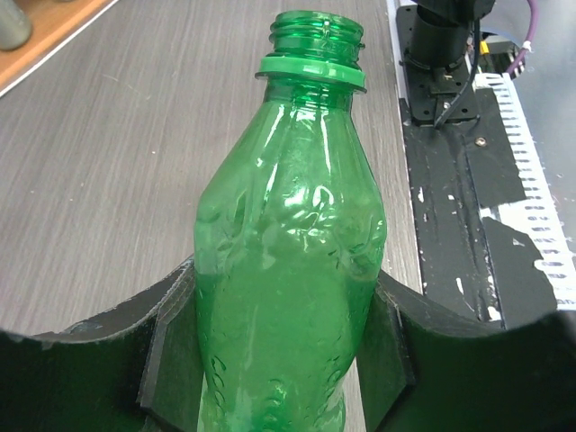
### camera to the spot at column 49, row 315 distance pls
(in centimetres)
34.4 cm

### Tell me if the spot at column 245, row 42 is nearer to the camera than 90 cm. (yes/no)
Yes

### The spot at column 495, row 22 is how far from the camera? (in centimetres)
44.8 cm

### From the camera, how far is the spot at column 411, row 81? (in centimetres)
40.8 cm

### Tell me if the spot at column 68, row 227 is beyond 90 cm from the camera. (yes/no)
No

